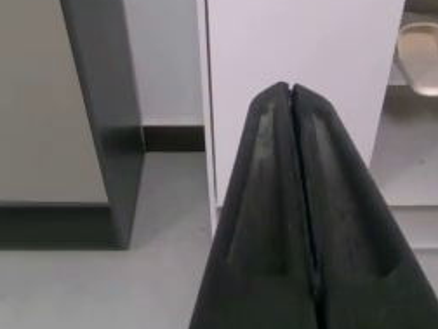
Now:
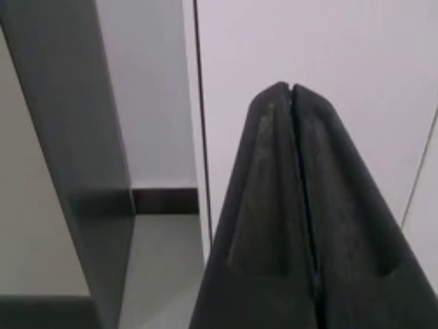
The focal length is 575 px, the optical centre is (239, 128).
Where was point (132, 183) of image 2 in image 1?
[143, 121]
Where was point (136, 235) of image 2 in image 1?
[145, 171]
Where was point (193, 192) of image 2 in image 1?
[200, 129]
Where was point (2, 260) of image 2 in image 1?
[34, 165]
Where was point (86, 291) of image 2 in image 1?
[104, 199]
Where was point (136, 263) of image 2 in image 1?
[146, 191]
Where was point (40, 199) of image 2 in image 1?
[70, 104]
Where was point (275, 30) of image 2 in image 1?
out of view
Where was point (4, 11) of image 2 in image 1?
out of view
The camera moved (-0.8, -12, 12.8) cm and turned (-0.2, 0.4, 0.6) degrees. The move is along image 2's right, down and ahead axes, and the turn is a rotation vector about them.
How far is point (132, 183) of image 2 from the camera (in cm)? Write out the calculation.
Same point in image 1: (143, 121)
Lens distortion: small
With the camera's turn undone = (143, 121) rotated by (0.2, -0.4, -0.6) degrees = (139, 120)
Parallax in y = 120 - 183 = -63 px
Pixels from centre = 120 - 128 = -8 px
Depth = (focal length * move down - pixels from centre * move ahead) / parallax = (575 * (-12) - (-8) * 12.8) / (-63) = (-6900 - (-102.4)) / (-63) = -6797.6 / (-63) = 107.9 cm
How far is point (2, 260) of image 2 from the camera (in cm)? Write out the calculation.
Same point in image 1: (34, 165)
Lens distortion: small
With the camera's turn undone = (34, 165) rotated by (0.2, -0.4, -0.6) degrees = (30, 165)
Parallax in y = 165 - 260 = -95 px
Pixels from centre = 165 - 128 = 37 px
Depth = (focal length * move down - pixels from centre * move ahead) / parallax = (575 * (-12) - 37 * 12.8) / (-95) = (-6900 - 473.6) / (-95) = -7373.6 / (-95) = 77.6 cm
